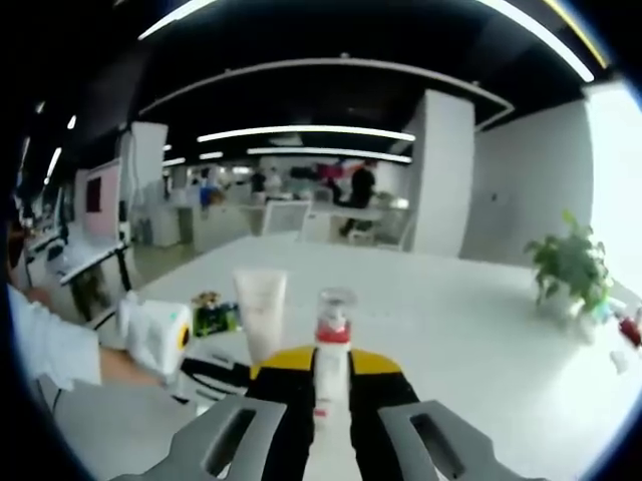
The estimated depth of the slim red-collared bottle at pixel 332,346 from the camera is 21.0 cm.
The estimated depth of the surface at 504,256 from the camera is 219.2 cm.
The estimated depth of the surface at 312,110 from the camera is 348.6 cm.
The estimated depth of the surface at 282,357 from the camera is 9.0 cm.
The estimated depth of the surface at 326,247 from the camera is 99.9 cm.
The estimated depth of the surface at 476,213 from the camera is 292.0 cm.
